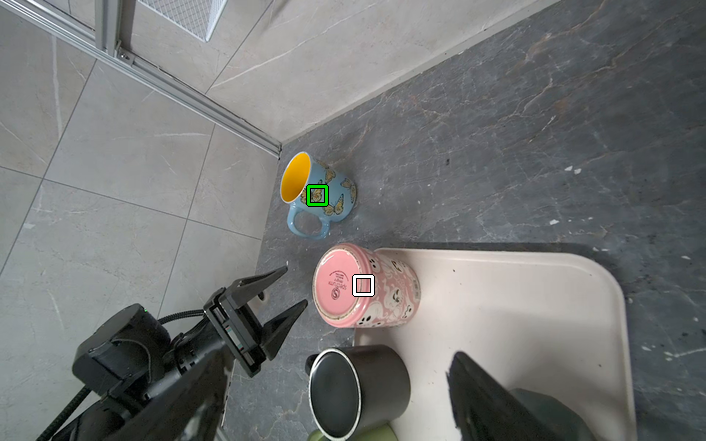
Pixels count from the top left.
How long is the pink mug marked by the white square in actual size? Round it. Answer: About 0.14 metres, I think.
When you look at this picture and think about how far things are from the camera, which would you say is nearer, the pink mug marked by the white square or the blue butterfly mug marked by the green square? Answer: The closer one is the pink mug.
